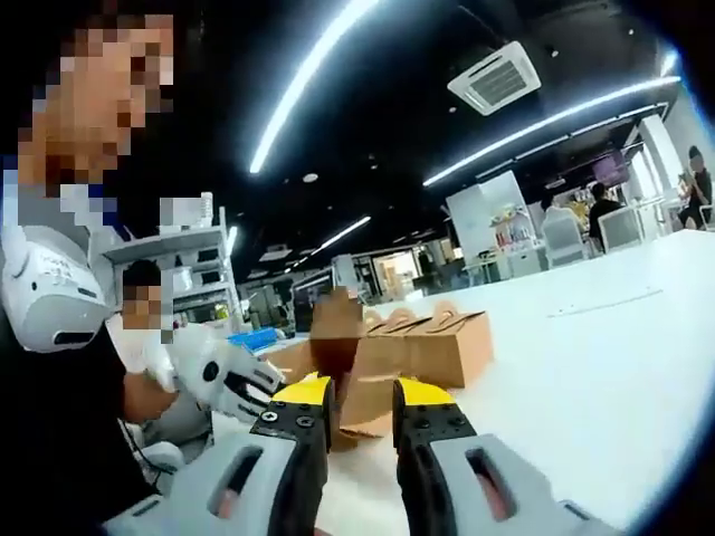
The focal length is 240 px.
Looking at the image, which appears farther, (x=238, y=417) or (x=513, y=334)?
(x=513, y=334)

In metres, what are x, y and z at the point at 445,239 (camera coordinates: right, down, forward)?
(2.047, -0.753, 5.591)

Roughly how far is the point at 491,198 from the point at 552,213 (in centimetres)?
194.8

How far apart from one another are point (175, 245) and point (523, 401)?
9.182 feet

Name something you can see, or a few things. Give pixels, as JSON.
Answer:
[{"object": "white table", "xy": [603, 367]}]

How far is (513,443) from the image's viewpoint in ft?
0.440

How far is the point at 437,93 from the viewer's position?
6.378 ft

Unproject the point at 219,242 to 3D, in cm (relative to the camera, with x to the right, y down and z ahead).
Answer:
(-164.5, -30.8, 232.9)

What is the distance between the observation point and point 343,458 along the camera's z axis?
7.58 inches

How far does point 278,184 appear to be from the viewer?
323.5 cm

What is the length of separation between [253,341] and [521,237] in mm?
3915

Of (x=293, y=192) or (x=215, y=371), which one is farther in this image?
(x=293, y=192)

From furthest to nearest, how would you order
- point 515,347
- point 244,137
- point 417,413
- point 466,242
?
point 466,242 > point 244,137 > point 515,347 > point 417,413

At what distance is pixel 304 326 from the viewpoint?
37.17 inches

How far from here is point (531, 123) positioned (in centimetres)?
243.4

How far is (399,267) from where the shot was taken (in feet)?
17.677

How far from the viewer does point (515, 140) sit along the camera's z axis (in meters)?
3.086

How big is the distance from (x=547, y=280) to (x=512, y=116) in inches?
124.44
